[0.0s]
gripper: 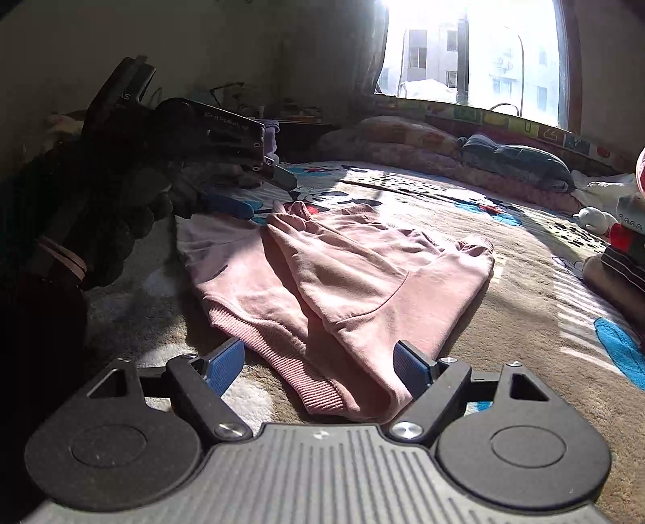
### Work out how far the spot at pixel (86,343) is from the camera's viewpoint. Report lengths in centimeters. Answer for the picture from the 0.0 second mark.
18.1 cm

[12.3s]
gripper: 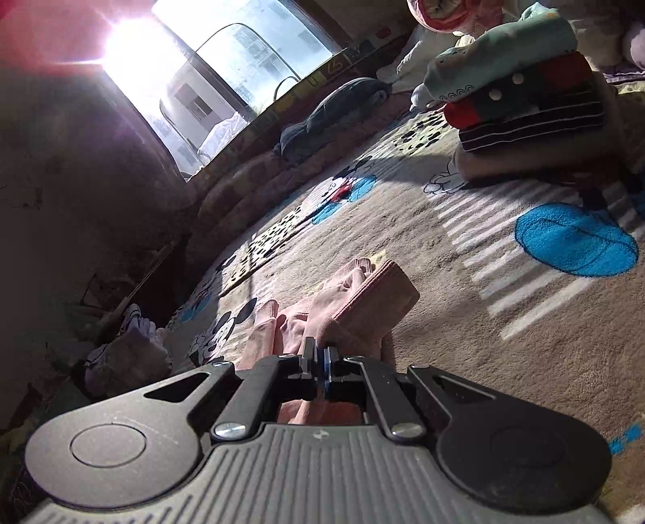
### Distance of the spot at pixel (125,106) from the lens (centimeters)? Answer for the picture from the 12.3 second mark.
145.1 cm

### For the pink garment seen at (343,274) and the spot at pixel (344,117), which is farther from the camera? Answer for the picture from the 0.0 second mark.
the spot at pixel (344,117)

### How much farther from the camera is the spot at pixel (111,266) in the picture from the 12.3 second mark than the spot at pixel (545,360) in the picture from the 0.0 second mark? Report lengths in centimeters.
163.2 cm

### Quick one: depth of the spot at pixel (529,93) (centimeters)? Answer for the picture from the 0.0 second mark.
119.3 cm

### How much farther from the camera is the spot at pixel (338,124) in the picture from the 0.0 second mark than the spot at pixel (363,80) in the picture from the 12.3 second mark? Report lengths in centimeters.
78.5 cm

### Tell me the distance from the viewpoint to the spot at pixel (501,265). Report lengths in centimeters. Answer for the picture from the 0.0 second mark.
36.0 cm

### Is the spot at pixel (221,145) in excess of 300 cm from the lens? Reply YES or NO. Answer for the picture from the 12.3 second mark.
NO

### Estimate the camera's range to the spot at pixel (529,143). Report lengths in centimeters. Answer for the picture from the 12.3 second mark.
24.4 cm

